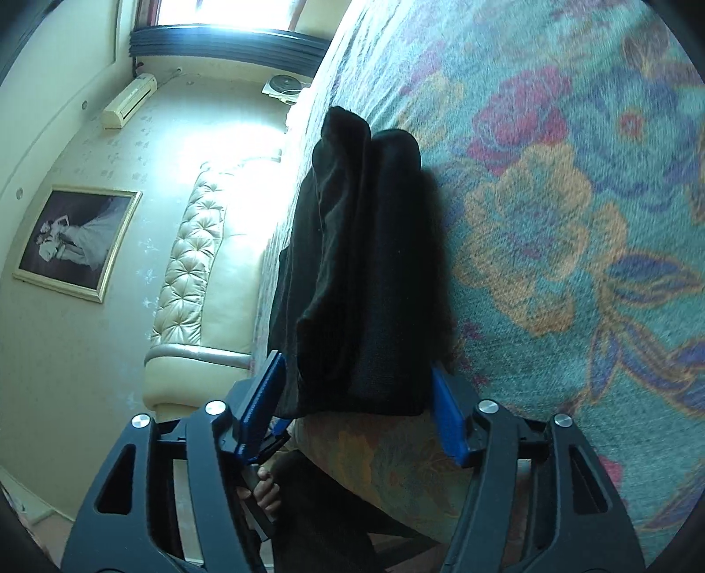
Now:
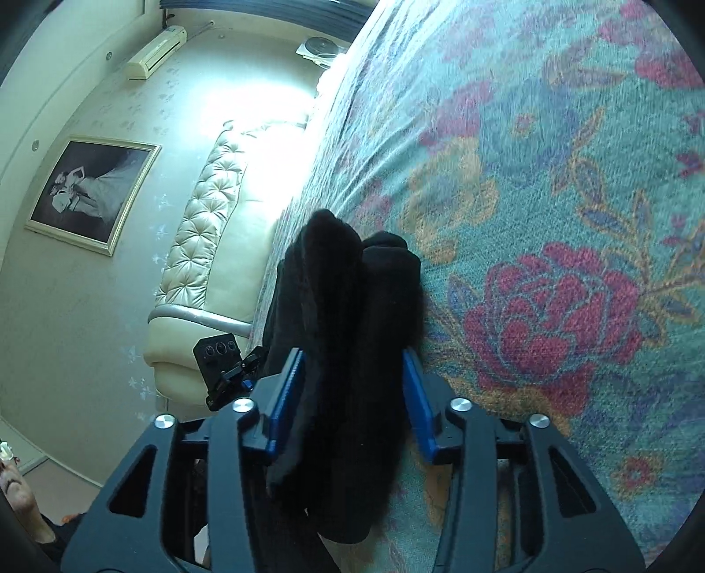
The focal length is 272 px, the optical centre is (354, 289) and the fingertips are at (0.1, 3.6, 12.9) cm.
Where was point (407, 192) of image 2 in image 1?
[399, 125]
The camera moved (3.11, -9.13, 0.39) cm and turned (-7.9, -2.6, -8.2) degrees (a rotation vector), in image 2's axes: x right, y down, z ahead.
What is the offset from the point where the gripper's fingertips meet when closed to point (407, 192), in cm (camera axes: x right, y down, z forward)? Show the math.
In image 1: (399, 125)
Lens distortion: too large to triangulate
Depth by eye ~ 17.0 cm
Right of the camera ~ 3.5 cm
Down from the camera ~ -6.4 cm
Offset = (right, down, depth) - fingertips = (3.5, -6.4, 17.0) - (0.1, 3.6, 12.9) = (3.4, -10.0, 4.1) cm
Would closing now pinch that exact spot? no
